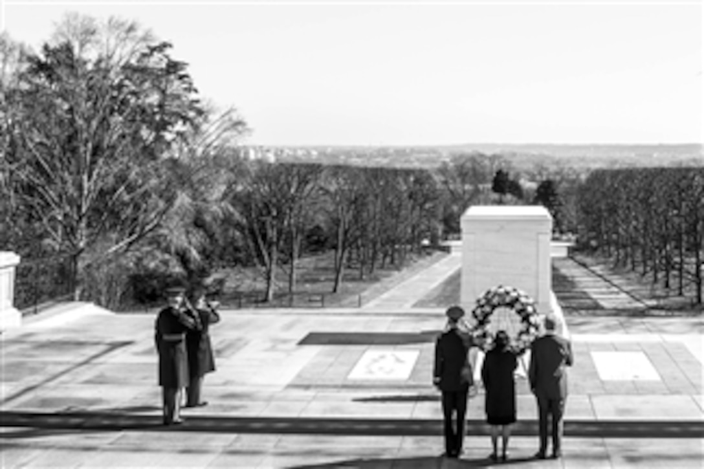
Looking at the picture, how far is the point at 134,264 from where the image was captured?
119 ft

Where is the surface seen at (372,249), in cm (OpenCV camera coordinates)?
(126, 92, 5875)

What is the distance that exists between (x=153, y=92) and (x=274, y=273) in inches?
454

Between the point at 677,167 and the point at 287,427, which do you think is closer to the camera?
the point at 287,427

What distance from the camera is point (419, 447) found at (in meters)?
8.76

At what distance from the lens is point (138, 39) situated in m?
35.8

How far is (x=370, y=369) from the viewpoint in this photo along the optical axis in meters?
12.3

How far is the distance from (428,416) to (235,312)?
29.1ft

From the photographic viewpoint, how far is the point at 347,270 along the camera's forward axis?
192 ft

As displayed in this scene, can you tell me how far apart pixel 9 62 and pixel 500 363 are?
3163cm

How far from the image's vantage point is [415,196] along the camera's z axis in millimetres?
66000

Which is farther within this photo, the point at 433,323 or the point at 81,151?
the point at 81,151

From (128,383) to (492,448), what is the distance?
4999 millimetres

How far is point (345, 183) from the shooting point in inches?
2058

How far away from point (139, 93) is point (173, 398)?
28.6 metres

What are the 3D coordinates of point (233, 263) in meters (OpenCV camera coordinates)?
(-6.01, 1.47, 48.12)

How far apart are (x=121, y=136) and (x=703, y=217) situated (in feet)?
80.3

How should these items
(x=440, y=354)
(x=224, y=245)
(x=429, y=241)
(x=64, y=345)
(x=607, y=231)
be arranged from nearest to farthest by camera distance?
(x=440, y=354) → (x=64, y=345) → (x=224, y=245) → (x=607, y=231) → (x=429, y=241)

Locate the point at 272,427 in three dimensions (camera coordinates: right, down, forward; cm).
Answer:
(-80, 195, 962)

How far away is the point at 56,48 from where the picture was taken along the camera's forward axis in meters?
35.1

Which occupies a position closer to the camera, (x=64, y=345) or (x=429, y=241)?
(x=64, y=345)

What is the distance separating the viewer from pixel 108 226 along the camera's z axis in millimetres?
36469

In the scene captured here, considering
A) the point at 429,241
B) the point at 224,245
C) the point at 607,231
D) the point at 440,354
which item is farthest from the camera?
the point at 429,241
